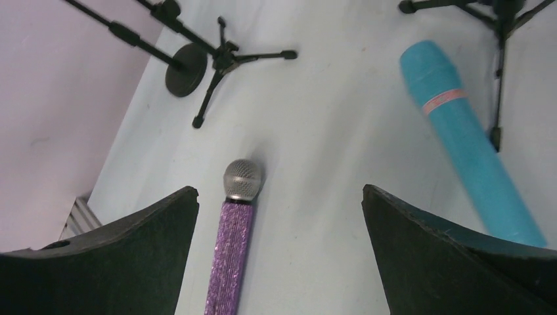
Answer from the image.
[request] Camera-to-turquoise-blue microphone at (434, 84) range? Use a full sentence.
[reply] The camera sees the turquoise-blue microphone at (434, 84) at a depth of 255 mm.
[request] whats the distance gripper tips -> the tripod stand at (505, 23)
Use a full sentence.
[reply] The tripod stand at (505, 23) lies roughly 258 mm from the fingertips.
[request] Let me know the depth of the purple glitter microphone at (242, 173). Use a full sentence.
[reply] From the viewpoint of this photo, the purple glitter microphone at (242, 173) is 357 mm away.
